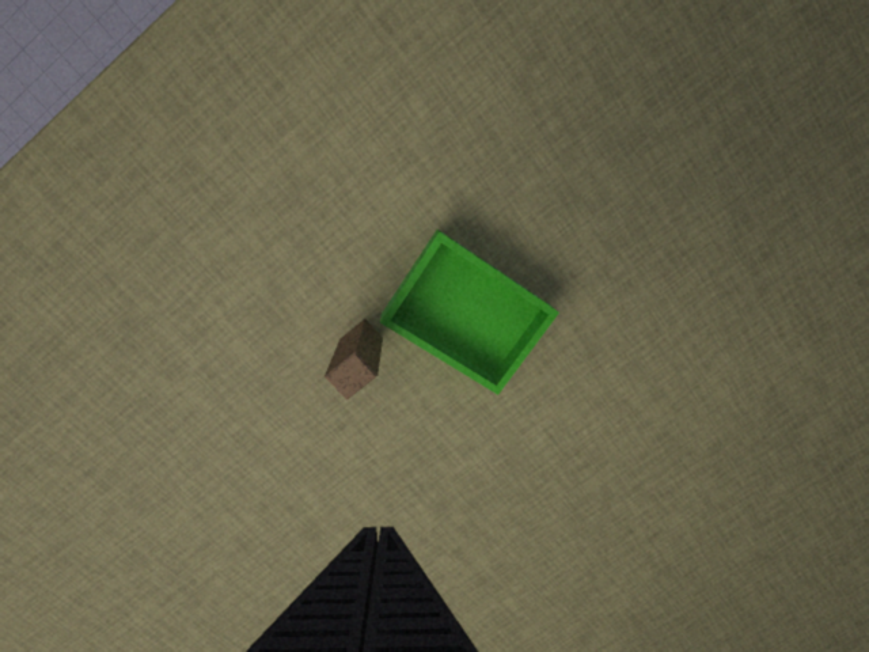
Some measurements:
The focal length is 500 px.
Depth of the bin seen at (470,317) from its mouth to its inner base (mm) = 13 mm
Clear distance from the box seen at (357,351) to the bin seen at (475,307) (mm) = 8 mm
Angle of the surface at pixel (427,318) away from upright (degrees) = 90 deg
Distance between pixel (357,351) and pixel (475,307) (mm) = 72 mm
